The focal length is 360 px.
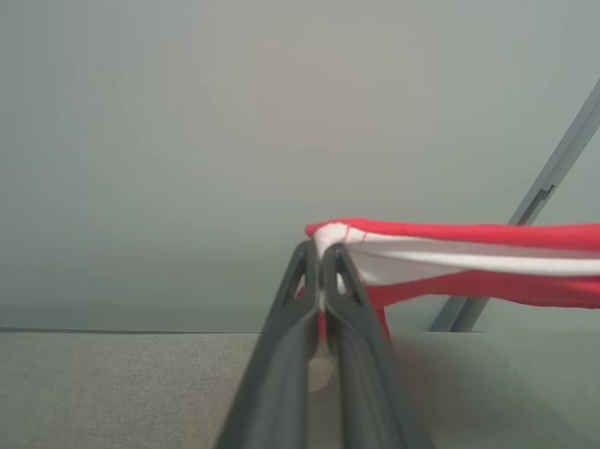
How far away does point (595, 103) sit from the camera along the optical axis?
489mm

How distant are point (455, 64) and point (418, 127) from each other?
8.8cm

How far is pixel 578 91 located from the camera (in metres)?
0.476

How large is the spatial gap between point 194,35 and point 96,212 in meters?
0.262

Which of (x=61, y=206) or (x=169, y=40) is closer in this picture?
(x=169, y=40)

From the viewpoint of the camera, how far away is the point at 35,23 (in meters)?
0.369

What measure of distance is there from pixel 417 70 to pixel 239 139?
0.236 m

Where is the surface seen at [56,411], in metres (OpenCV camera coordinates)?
(-0.172, 0.132, 0.259)

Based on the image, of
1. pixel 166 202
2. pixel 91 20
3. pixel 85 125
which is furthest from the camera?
pixel 166 202

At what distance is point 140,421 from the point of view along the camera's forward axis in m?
0.266

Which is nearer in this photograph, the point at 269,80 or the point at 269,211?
the point at 269,80

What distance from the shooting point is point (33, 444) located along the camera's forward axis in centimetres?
23.7

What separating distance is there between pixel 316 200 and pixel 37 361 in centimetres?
35.7

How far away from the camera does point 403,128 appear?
1.562 ft

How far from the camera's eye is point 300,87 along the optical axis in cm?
43.3

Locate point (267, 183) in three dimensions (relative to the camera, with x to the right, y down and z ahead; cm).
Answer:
(-4.4, -5.6, 49.8)

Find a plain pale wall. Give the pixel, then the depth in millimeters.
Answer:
(151, 128), 444 millimeters

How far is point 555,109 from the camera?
19.19 inches
